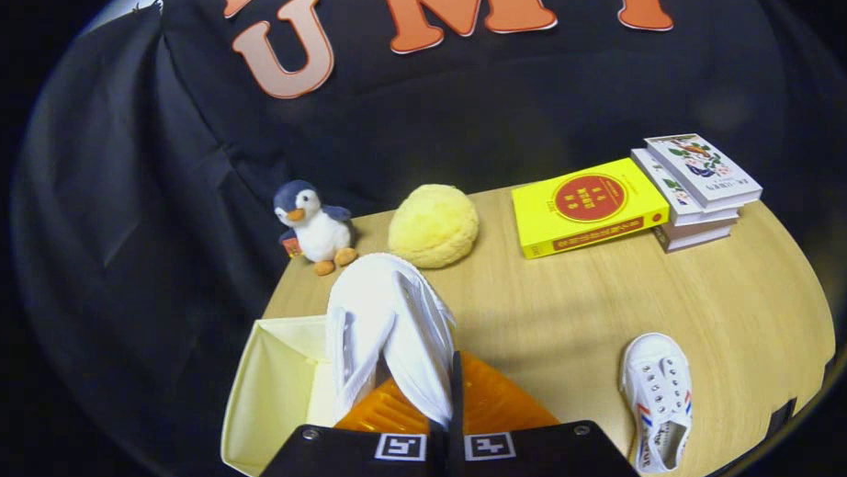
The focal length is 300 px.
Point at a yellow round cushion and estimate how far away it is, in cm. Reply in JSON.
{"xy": [433, 229], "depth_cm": 48.4}
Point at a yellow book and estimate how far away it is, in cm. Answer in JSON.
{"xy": [580, 208], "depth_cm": 48.4}
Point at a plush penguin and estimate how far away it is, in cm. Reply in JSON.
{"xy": [319, 221], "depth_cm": 57.5}
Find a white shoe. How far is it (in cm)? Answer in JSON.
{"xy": [653, 376], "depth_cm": 24.0}
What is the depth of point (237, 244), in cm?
82.1
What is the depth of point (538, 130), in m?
0.626
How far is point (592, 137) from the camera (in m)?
0.612
